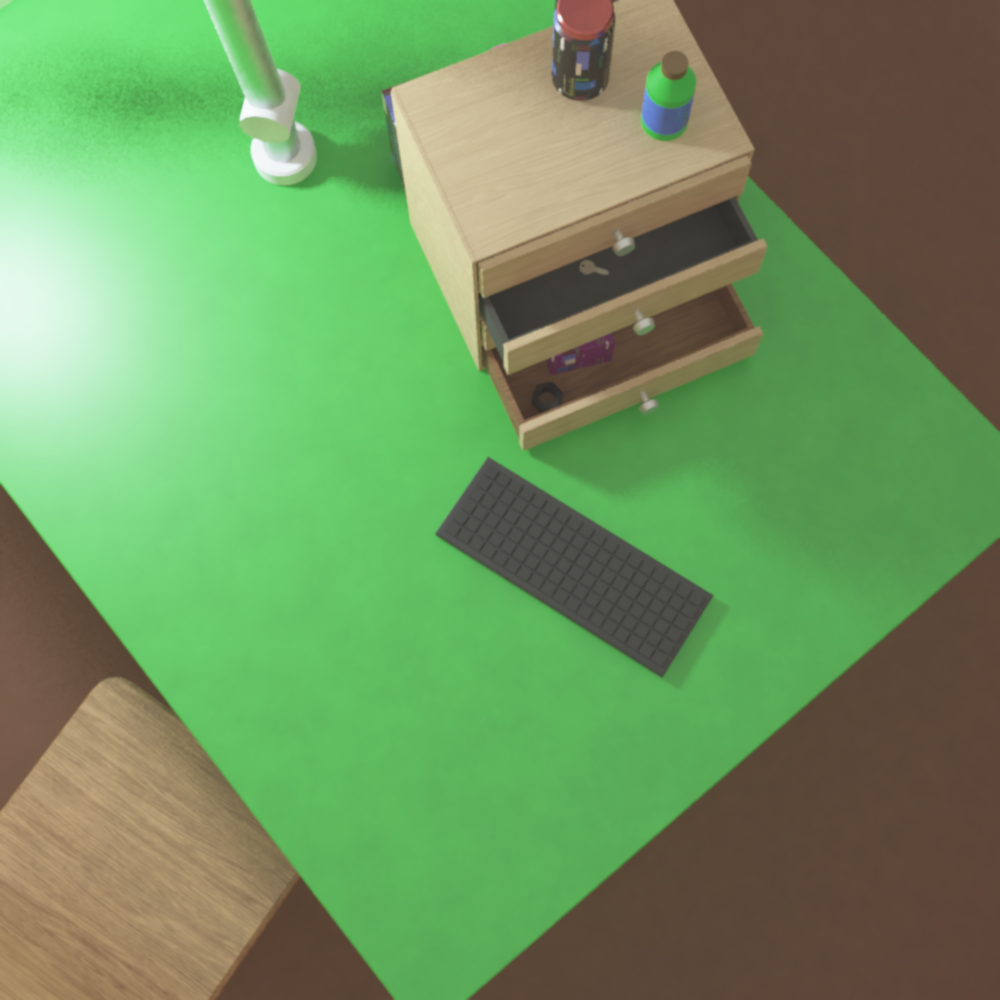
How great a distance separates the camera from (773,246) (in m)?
2.09

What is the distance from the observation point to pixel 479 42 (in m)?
2.19

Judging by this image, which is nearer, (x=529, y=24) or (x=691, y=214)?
(x=691, y=214)

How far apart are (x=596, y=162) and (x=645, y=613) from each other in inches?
23.08

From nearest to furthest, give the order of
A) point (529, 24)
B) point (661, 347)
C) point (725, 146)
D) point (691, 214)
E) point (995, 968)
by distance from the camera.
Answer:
1. point (725, 146)
2. point (691, 214)
3. point (661, 347)
4. point (529, 24)
5. point (995, 968)

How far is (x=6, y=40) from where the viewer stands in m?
2.20

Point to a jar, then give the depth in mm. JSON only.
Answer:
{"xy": [582, 47], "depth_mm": 1658}

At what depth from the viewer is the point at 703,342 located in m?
2.04

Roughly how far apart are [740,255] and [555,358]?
0.30m

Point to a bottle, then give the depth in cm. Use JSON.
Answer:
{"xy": [668, 97], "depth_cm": 166.9}

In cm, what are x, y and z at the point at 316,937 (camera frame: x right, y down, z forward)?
(-33.1, 79.0, 263.7)

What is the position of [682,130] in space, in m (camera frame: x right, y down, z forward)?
(0.218, -0.442, 1.746)

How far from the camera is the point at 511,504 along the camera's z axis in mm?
1973

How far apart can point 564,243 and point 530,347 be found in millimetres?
136

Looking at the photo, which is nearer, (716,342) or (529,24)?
(716,342)

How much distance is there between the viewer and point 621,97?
69.77 inches

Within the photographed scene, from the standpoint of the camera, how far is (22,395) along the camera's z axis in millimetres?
2040

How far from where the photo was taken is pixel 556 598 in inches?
76.06

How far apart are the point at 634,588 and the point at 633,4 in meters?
0.74
